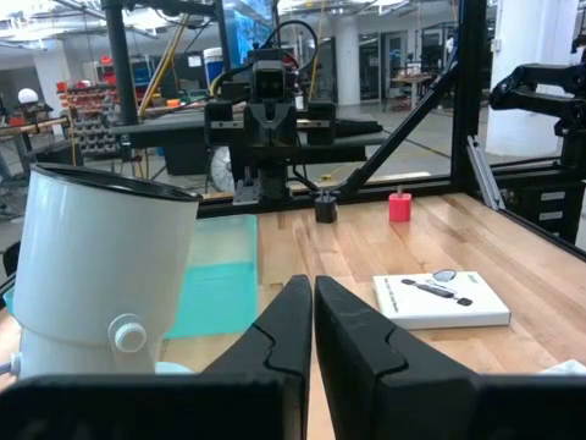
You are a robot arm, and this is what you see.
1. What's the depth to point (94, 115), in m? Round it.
4.02 metres.
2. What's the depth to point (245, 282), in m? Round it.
0.47 metres.
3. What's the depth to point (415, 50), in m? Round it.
4.21 metres.
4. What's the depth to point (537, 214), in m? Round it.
0.85 metres.
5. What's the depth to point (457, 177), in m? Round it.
0.81 metres.
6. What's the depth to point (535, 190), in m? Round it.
0.82 metres.
